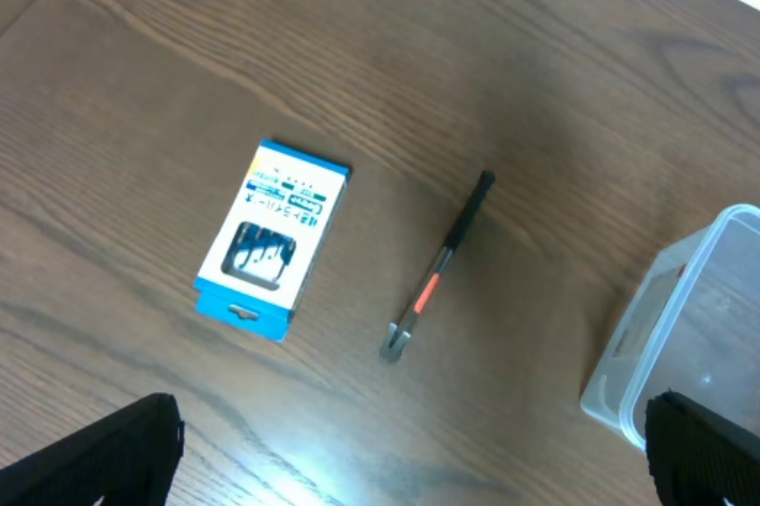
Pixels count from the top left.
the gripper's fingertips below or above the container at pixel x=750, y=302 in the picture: below
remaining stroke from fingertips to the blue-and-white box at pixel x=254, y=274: 252 mm
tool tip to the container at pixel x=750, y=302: 437 mm
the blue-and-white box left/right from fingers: 127 mm left
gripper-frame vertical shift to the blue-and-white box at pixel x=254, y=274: 111 mm down
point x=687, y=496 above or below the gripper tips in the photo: below
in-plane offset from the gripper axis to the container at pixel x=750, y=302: 296 mm right / 155 mm down
